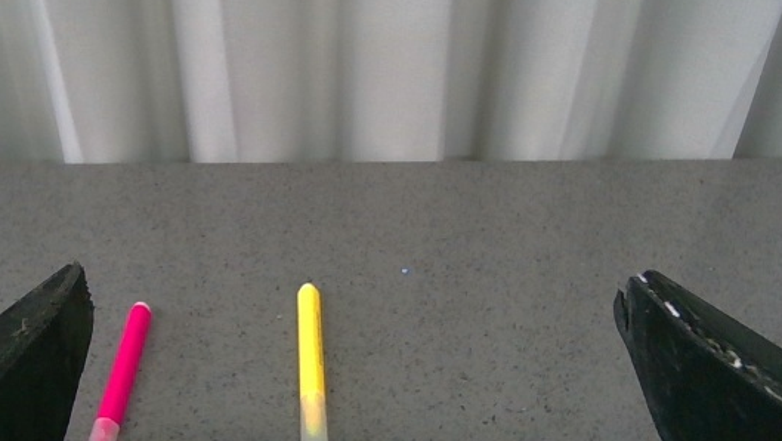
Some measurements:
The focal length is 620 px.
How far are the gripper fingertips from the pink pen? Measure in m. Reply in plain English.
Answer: My estimate: 0.317 m.
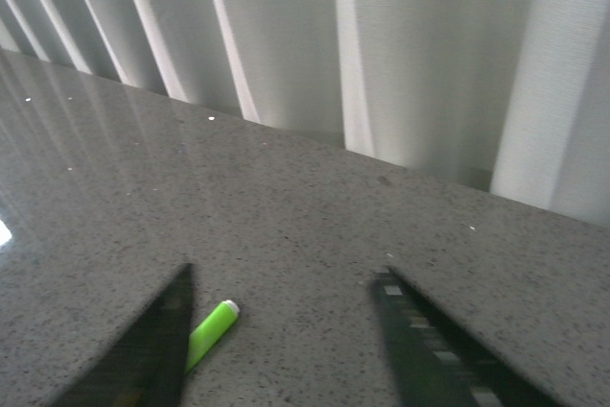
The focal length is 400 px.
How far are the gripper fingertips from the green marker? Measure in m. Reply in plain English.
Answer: My estimate: 0.199 m.
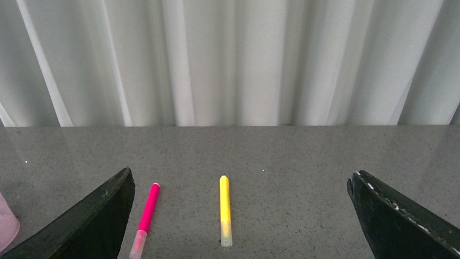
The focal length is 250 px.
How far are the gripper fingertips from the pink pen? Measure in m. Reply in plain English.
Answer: My estimate: 0.314 m.
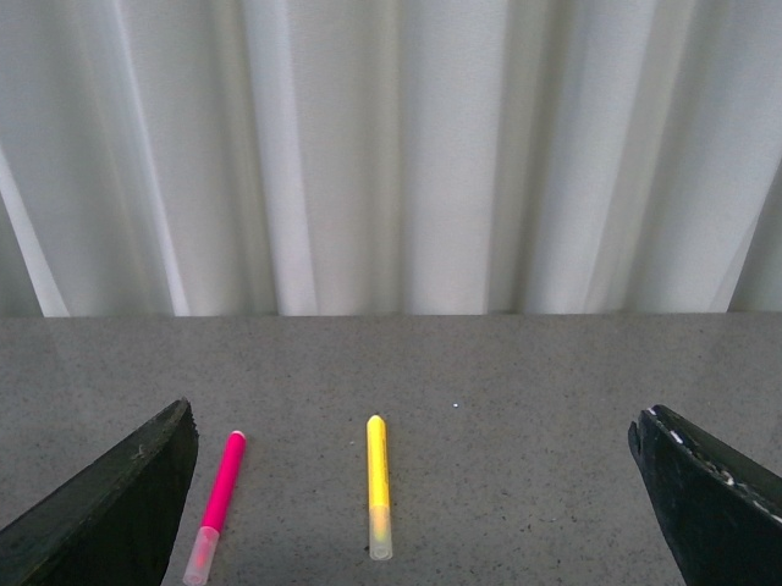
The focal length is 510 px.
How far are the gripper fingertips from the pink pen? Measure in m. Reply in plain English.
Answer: My estimate: 0.308 m.
